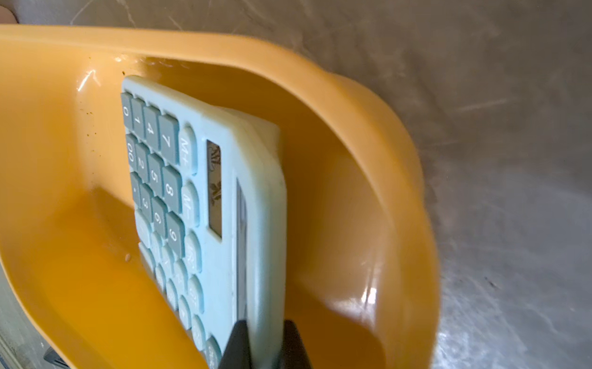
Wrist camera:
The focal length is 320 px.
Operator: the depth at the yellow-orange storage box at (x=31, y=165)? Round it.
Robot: 7 inches
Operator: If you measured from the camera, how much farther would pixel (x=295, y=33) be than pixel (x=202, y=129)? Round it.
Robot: 1 inch
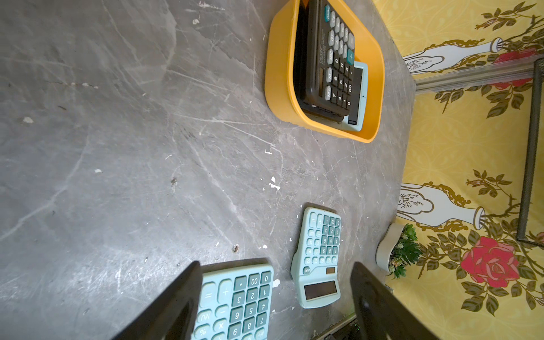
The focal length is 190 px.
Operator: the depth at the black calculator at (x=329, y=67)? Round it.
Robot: 10 inches
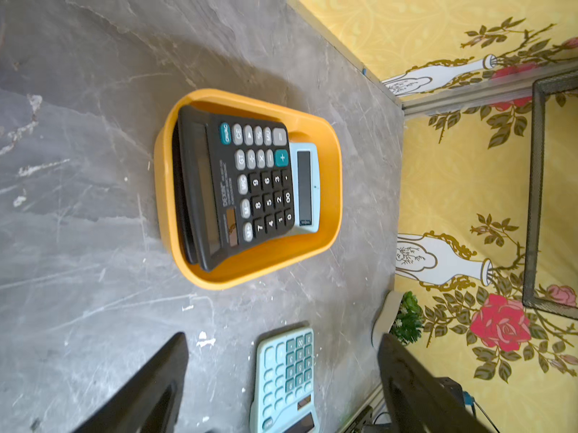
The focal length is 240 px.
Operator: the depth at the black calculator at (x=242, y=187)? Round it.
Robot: 9 inches
